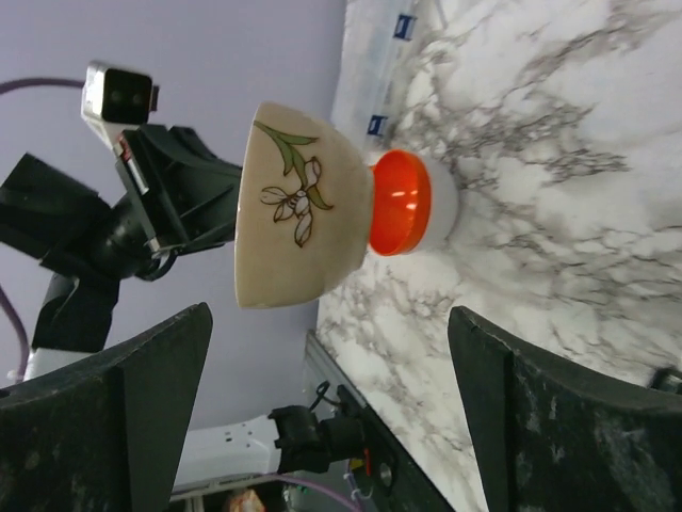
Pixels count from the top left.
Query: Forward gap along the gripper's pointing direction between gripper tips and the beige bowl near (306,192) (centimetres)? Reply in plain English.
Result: The forward offset of the beige bowl near (306,192) from the gripper's fingertips along the tool axis is 8.2 cm.
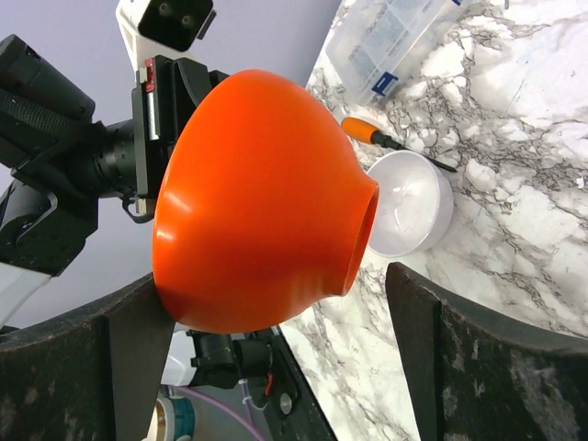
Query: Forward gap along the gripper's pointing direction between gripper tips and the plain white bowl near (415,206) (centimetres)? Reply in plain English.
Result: The forward offset of the plain white bowl near (415,206) from the gripper's fingertips along the tool axis is 19.0 cm.
